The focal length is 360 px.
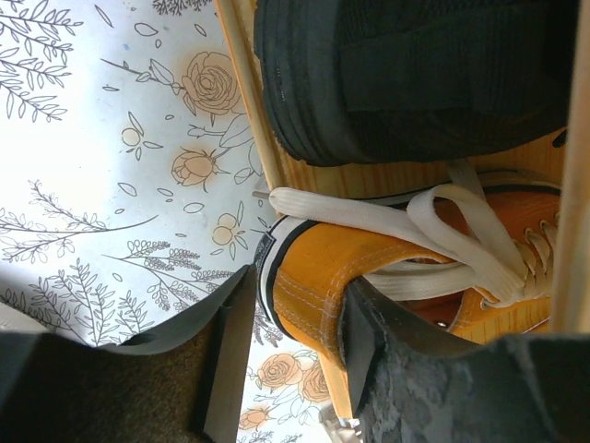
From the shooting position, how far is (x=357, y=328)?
10.4 cm

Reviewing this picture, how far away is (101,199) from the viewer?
0.528ft

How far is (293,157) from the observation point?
16.2 cm

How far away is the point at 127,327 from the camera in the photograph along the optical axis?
0.186 m

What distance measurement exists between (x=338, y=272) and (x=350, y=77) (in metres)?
0.065

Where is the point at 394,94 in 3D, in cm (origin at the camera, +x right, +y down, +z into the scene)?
(2.6, -3.6, 9.9)

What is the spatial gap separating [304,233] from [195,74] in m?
0.085

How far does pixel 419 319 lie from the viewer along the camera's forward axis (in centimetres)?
8.5

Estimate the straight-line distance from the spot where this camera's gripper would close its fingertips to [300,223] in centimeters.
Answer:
2.0

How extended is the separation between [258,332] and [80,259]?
10.6 centimetres

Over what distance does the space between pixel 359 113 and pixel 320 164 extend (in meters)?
0.048

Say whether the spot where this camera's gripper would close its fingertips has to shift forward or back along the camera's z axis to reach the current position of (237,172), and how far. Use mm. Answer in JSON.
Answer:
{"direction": "forward", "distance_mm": 31}

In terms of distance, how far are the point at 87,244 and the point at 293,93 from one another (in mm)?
117

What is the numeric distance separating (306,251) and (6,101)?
0.129 metres

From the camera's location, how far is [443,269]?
6.27 inches

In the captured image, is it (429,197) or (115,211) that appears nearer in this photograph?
(429,197)

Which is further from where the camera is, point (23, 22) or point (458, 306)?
point (458, 306)

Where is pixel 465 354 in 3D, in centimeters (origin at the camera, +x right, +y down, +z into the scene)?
(2.0, 1.5, 4.3)

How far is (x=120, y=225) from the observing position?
16.8cm

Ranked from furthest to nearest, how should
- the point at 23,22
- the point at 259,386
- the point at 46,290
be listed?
the point at 259,386
the point at 46,290
the point at 23,22

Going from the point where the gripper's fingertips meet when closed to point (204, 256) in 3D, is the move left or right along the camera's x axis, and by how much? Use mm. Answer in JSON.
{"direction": "left", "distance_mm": 49}

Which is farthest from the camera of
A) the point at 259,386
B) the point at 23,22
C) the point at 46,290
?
the point at 259,386

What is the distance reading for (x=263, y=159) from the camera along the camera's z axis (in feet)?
0.543

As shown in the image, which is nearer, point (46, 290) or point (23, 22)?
point (23, 22)

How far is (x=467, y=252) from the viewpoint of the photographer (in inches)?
5.52

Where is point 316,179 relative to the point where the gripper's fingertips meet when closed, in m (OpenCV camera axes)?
(0.009, -0.040, 0.021)

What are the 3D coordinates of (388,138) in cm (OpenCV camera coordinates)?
(3.0, -2.9, 12.0)
